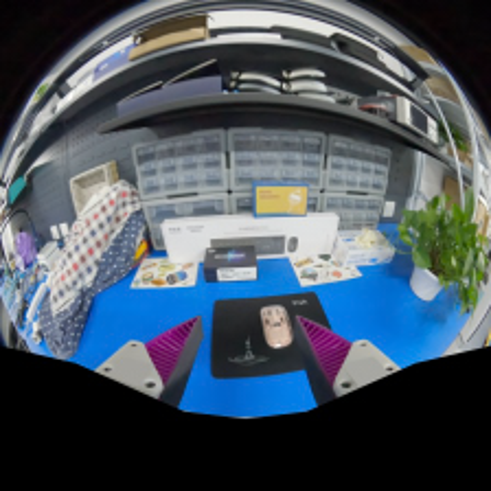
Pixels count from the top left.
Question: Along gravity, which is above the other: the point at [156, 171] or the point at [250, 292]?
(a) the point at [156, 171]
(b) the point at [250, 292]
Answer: a

